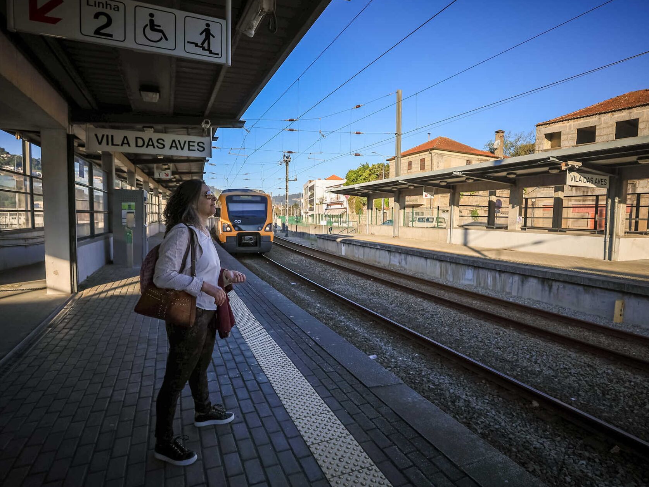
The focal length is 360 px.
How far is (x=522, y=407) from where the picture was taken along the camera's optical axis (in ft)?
13.0

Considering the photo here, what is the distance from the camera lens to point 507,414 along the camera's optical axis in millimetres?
3824

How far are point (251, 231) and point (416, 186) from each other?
13.4m

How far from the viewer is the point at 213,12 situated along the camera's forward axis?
15.0ft

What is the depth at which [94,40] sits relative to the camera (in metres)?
3.46

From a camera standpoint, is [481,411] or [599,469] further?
[481,411]

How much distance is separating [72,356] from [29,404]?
3.78 ft

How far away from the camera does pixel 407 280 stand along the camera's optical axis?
466 inches

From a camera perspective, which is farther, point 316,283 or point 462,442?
point 316,283

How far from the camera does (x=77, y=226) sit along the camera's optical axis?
29.0 feet

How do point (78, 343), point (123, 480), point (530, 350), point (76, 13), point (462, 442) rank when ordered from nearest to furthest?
point (123, 480), point (462, 442), point (76, 13), point (78, 343), point (530, 350)

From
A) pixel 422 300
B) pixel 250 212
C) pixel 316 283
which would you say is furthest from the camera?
pixel 250 212

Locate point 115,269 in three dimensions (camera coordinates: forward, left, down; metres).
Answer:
(10.95, 6.24, 0.79)

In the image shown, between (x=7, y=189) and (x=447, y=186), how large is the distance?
20.2m

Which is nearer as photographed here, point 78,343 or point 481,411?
point 481,411

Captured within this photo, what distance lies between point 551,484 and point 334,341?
279 centimetres

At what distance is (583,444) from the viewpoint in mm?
3326

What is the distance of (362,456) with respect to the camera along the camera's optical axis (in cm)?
262

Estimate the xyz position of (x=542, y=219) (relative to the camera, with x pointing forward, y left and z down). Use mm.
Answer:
(27406, -16530, -1788)

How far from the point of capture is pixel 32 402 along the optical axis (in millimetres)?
3289

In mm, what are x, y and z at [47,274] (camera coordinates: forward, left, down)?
(7177, 5423, 615)

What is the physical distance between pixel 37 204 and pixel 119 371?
11.0m

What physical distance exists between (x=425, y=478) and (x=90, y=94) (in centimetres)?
817
